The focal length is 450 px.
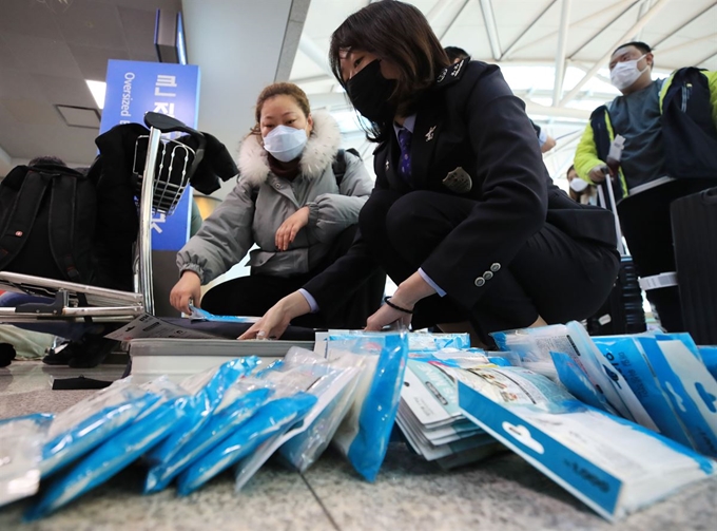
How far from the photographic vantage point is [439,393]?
0.40m

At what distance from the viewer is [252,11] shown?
2.79 metres

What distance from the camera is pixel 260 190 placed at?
135cm

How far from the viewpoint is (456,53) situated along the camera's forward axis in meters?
1.00

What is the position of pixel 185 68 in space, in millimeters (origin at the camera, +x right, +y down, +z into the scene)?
(-968, -1100, 2492)

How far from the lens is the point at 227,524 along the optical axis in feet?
0.85

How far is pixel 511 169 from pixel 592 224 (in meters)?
0.32

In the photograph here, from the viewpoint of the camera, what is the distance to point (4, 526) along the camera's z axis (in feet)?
0.81

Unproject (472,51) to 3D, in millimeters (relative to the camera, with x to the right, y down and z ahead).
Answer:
(1285, -2404, 5016)

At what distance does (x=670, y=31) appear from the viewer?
5.03 meters

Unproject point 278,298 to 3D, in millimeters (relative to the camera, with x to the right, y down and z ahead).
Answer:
(-229, 94, 1287)

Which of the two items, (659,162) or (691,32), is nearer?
(659,162)

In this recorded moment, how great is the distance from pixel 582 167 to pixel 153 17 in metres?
2.86

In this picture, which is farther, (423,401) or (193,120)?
(193,120)

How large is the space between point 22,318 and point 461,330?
36.3 inches

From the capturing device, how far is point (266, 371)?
52 centimetres

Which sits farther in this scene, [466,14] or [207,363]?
[466,14]

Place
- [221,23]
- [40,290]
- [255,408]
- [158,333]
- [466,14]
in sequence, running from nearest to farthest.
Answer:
[255,408]
[158,333]
[40,290]
[221,23]
[466,14]

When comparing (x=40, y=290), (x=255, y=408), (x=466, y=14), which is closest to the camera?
(x=255, y=408)

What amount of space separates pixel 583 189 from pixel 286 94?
1558mm

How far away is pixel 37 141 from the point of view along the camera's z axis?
4926mm

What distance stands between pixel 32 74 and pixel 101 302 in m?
3.64

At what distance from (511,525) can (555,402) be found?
17cm
